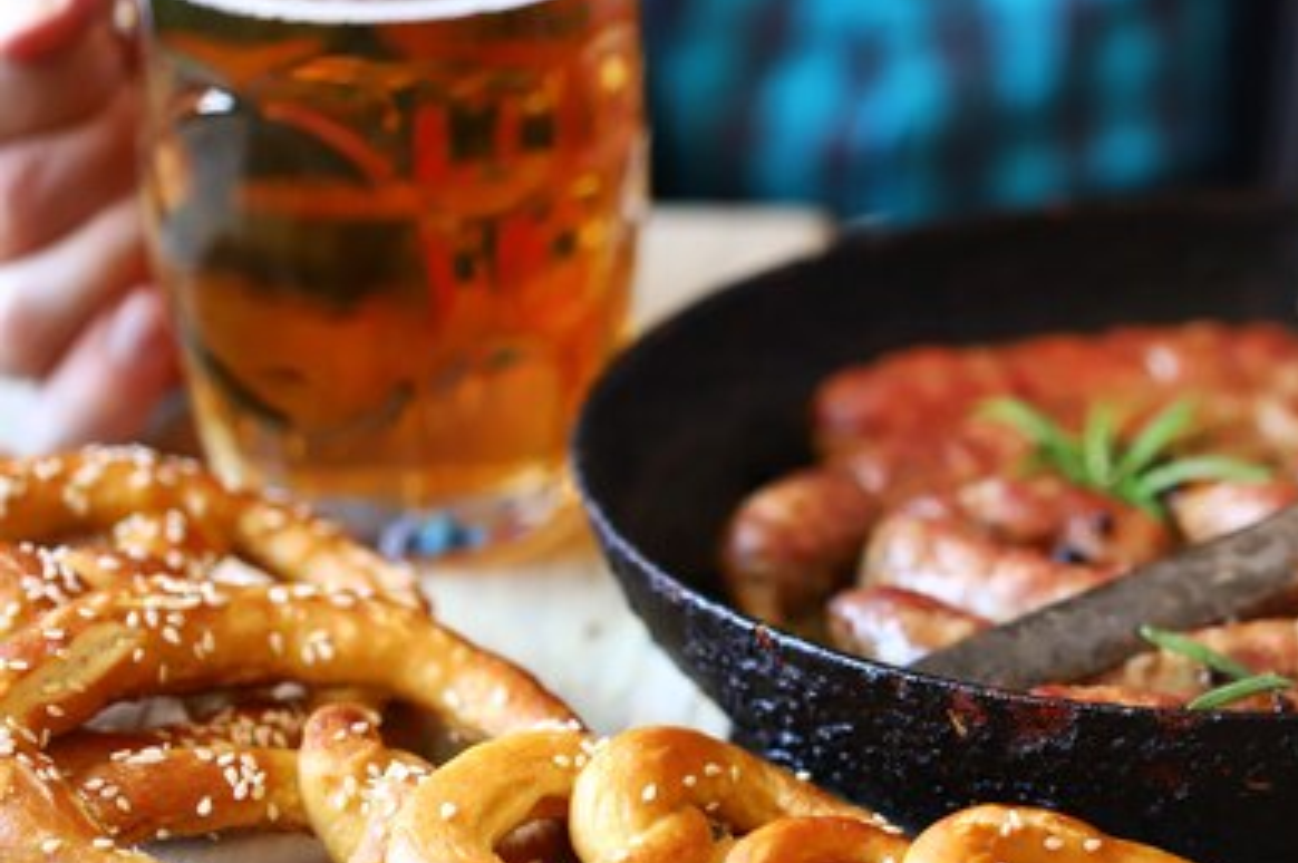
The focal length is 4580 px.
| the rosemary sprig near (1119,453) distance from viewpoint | 902 millimeters |
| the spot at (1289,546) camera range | 825 millimeters |
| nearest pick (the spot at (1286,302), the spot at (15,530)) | The spot at (15,530) |
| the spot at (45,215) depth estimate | 928 millimeters |
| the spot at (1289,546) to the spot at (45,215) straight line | 276 millimeters |
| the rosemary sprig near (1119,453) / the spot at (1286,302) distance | 98 millimeters |
